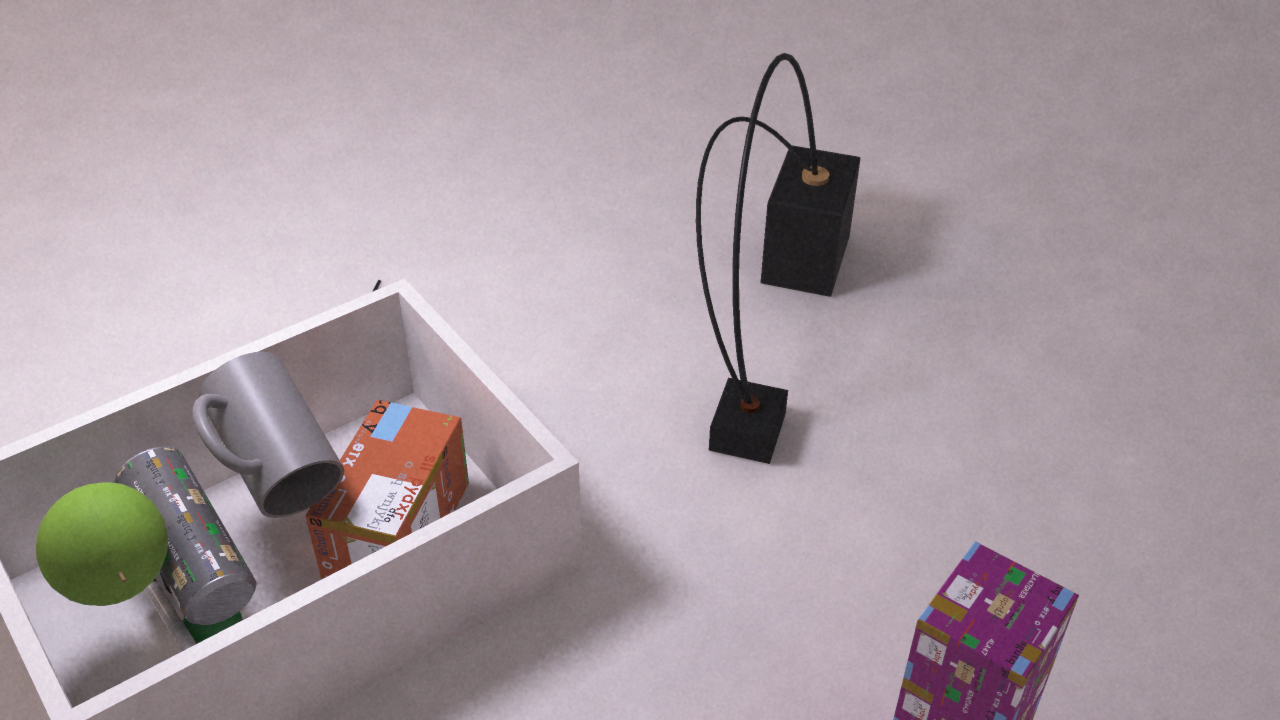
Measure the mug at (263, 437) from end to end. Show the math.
True span ≈ 12.2 cm
Opposite edges: (221, 365), (305, 509)
Span in the image = √((305 − 221)² + (509 − 365)²) = 167 px
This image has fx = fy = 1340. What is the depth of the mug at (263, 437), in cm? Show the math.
Depth = focal length × true span / span in the image = 1340 × 12.2 / 167 = 97.9 cm
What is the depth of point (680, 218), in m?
1.390
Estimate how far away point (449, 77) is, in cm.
159.2
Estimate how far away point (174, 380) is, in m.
1.034
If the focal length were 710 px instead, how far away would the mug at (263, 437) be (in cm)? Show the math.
Depth = focal length × true span / span in the image = 710 × 12.2 / 167 = 51.9 cm
